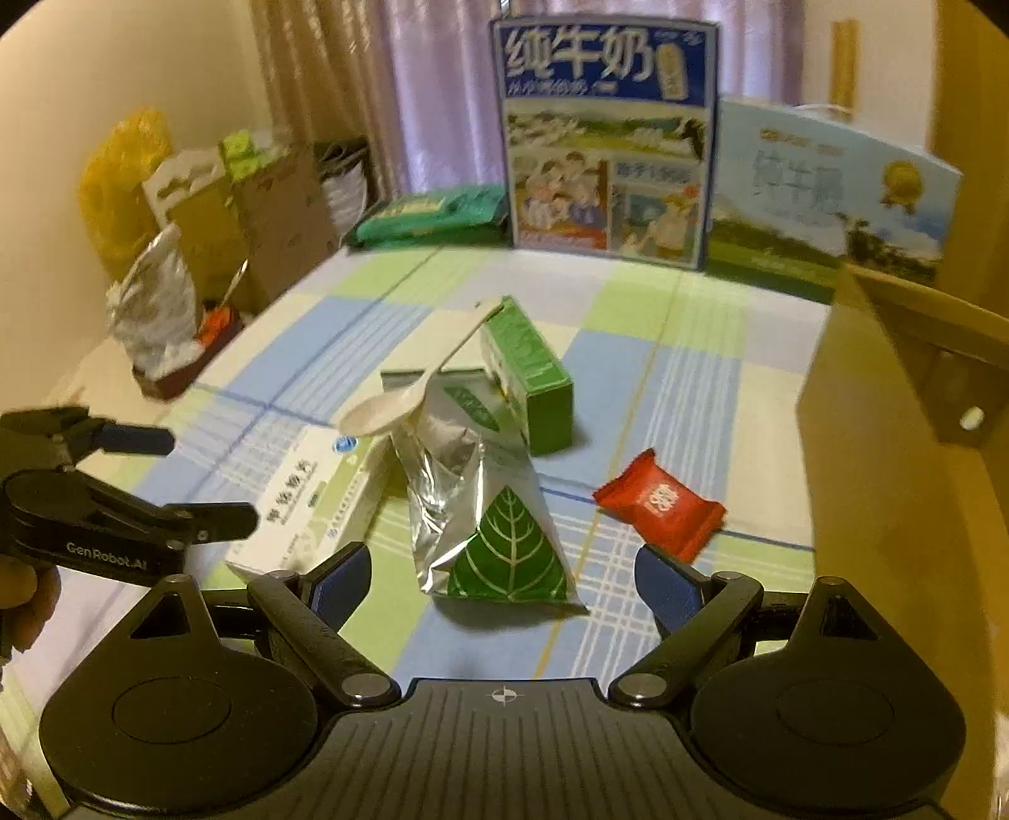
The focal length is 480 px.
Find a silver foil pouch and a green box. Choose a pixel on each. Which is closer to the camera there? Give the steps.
Silver foil pouch: pixel (485, 536), depth ≈ 23.0 cm
Green box: pixel (537, 388), depth ≈ 27.6 cm
Depths: 23.0 < 27.6
Closer: silver foil pouch
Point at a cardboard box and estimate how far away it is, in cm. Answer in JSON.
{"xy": [905, 397], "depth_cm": 14.9}
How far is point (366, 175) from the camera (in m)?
1.39
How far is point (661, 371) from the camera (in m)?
0.36
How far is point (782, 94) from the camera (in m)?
0.85
